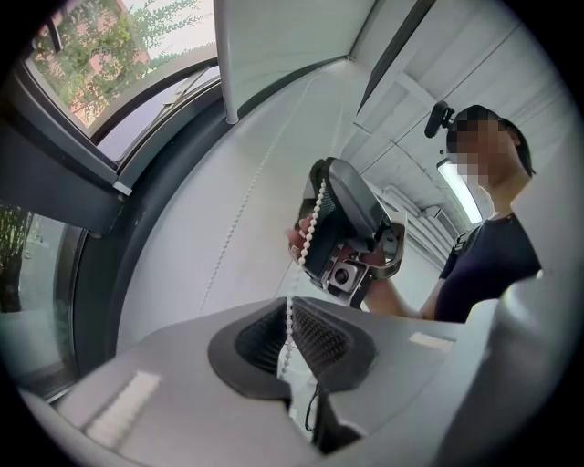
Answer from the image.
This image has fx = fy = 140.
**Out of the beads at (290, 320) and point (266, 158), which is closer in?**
The beads at (290, 320)

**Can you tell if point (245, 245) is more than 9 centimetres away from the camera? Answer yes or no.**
Yes

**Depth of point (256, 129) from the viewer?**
24.5 centimetres

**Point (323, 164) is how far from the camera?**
10.7 centimetres

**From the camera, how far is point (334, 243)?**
16.8 centimetres

